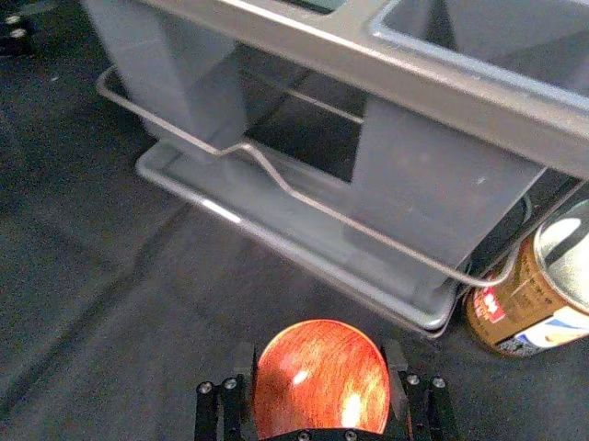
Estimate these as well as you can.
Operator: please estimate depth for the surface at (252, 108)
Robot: 31.5 cm, roughly.
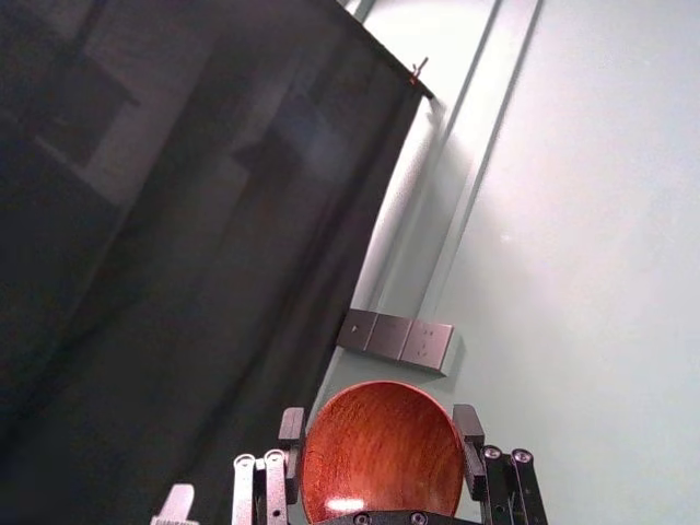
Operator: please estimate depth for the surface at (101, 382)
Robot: 73.2 cm, roughly.
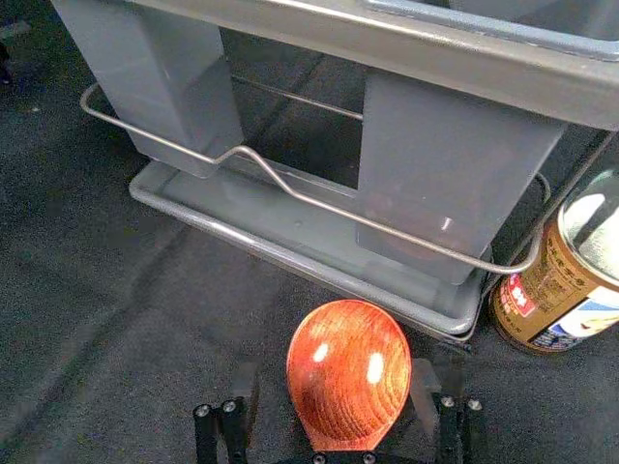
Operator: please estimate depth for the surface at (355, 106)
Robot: 32.3 cm, roughly.
